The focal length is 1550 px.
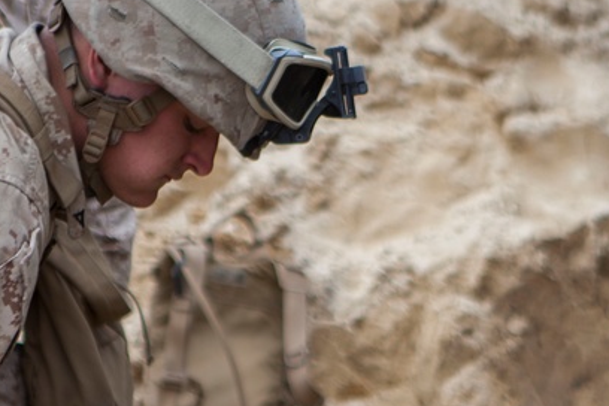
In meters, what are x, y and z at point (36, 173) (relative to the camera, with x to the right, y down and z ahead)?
(-0.38, -0.04, 2.21)

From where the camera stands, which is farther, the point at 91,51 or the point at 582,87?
the point at 582,87

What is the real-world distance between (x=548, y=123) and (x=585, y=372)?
37.1 inches

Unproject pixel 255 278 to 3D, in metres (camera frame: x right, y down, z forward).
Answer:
(-0.14, 0.23, 4.62)

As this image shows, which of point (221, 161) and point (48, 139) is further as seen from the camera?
point (221, 161)

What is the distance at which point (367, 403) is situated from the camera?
4.62 meters

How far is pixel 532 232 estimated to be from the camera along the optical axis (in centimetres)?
489

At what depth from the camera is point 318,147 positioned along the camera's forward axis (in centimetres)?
517

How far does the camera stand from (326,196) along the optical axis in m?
5.05

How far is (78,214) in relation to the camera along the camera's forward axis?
2.44 meters

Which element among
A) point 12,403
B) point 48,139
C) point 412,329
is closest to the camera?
point 48,139

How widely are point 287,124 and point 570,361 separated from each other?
269 cm

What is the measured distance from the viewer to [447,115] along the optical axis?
17.5 ft

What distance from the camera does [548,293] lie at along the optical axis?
4.84 metres

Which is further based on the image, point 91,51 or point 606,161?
point 606,161

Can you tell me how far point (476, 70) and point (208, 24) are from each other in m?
3.36

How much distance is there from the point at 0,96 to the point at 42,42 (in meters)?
0.20

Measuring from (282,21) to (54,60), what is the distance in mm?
354

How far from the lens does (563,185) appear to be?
5.19 metres

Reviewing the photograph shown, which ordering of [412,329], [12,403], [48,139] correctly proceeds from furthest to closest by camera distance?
[412,329]
[12,403]
[48,139]

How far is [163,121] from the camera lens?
2377mm

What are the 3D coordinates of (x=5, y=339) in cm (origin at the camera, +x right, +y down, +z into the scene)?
(-42, 19, 216)

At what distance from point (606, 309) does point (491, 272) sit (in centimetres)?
43
